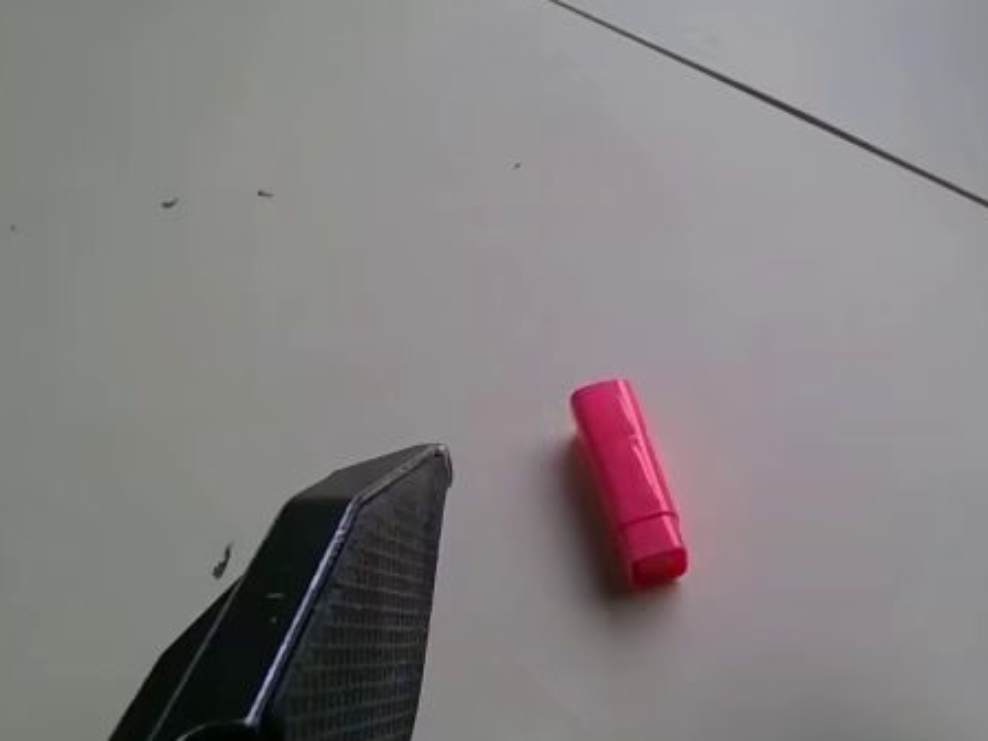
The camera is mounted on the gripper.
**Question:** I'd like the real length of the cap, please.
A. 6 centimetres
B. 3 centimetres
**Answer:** B

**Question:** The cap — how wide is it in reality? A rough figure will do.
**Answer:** 1 centimetre.

